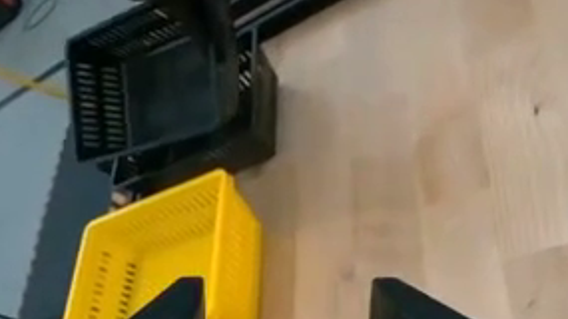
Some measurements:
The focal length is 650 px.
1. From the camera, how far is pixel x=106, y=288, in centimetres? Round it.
51
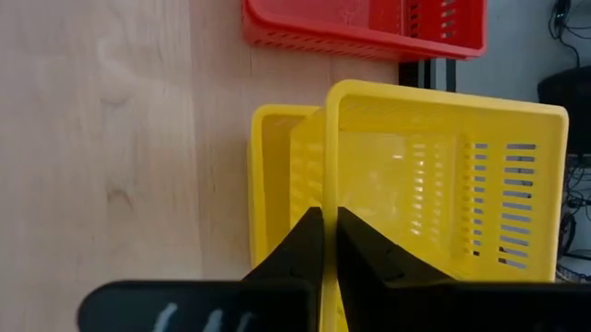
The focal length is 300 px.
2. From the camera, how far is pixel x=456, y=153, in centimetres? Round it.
19
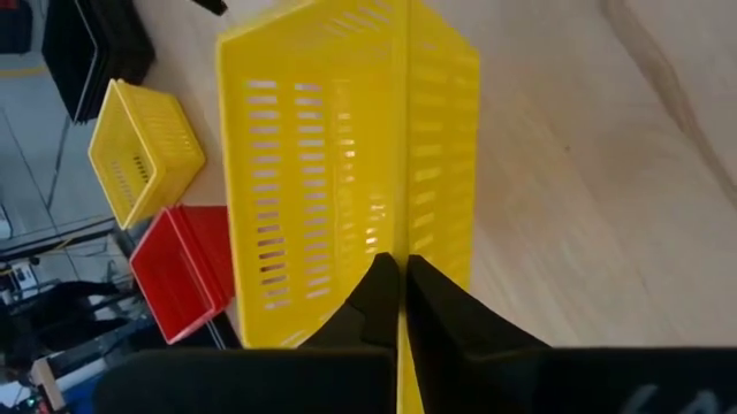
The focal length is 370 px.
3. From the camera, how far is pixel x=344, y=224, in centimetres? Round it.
21
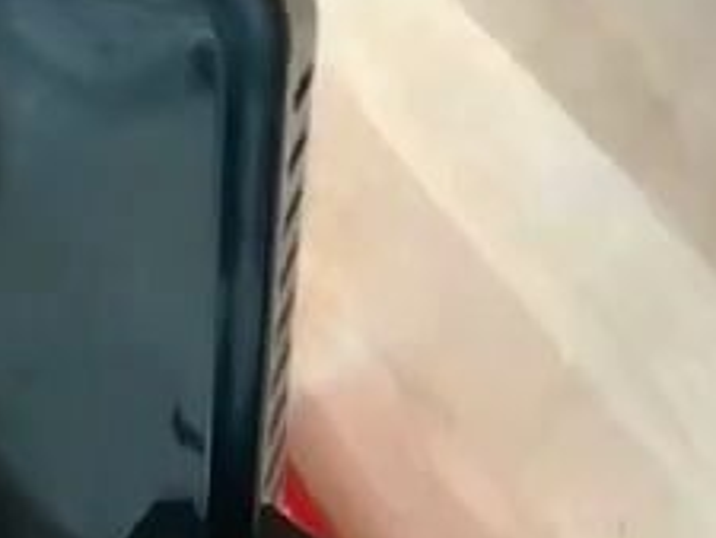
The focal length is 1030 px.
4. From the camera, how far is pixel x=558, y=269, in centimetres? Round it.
28
